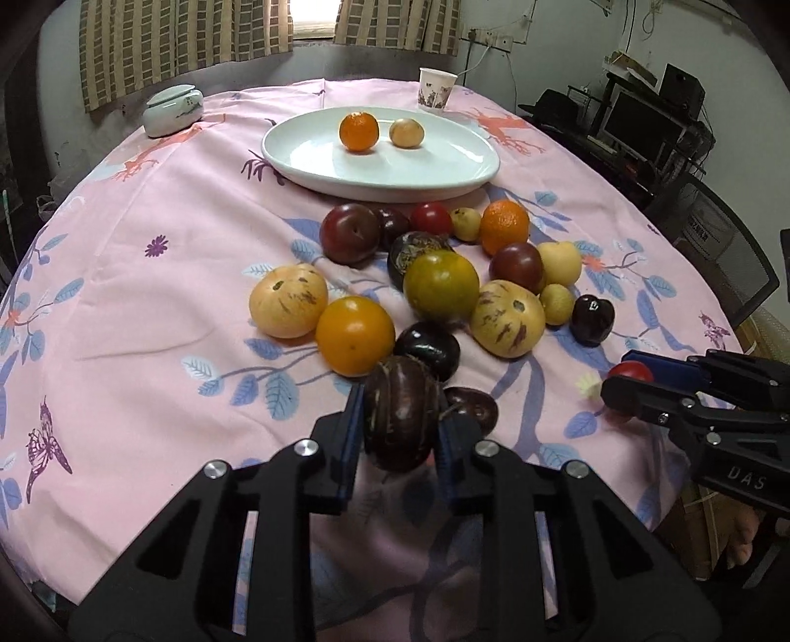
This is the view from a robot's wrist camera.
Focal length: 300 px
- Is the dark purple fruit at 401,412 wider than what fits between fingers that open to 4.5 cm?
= nope
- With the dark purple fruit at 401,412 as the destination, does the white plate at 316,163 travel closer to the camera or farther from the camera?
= closer
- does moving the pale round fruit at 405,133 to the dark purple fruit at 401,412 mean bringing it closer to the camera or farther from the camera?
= closer
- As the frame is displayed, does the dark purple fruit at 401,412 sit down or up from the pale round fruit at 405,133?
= down
